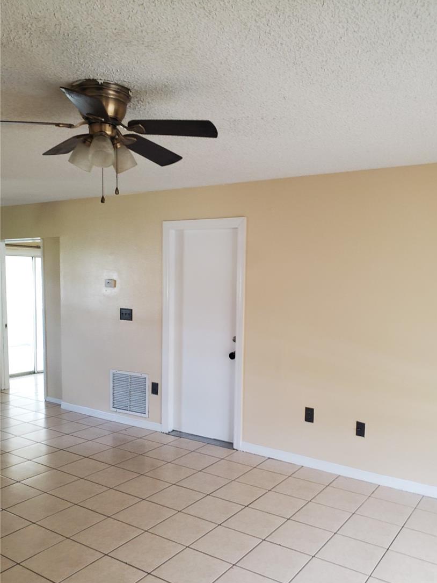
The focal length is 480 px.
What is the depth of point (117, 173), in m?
2.192
